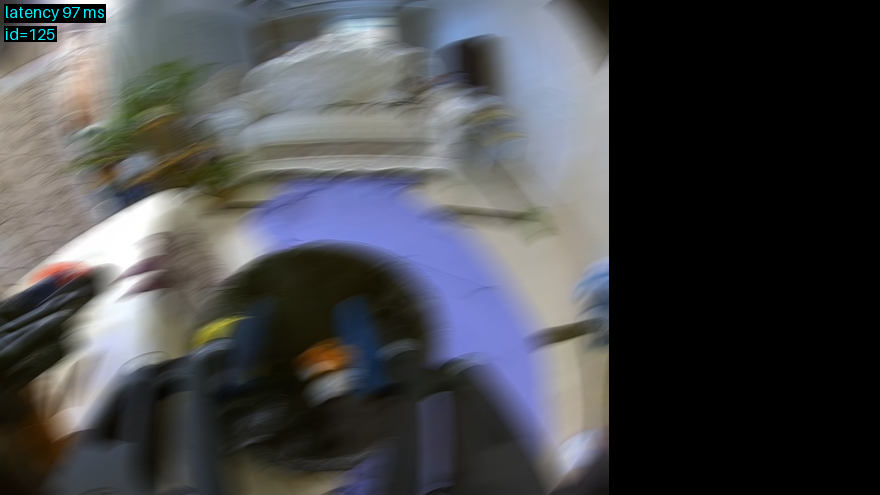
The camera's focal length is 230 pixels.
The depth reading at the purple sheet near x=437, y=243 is 40.9 inches.
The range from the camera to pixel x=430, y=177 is 60.6 inches.
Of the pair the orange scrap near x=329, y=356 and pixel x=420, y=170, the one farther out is pixel x=420, y=170.
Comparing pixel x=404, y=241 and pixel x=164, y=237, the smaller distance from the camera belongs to pixel x=164, y=237.
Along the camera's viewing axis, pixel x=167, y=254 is 11.9 inches out.
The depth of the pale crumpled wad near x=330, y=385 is 11.6 inches.
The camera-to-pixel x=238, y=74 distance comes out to 119.6 inches.
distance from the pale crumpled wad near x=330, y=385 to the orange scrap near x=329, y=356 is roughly 1.8 inches
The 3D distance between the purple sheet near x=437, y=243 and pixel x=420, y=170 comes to 25.6 inches.
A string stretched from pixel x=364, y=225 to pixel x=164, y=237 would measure 41.5 inches.
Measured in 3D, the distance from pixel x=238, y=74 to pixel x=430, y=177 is 136.1 inches.
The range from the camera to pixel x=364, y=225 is 48.0 inches.
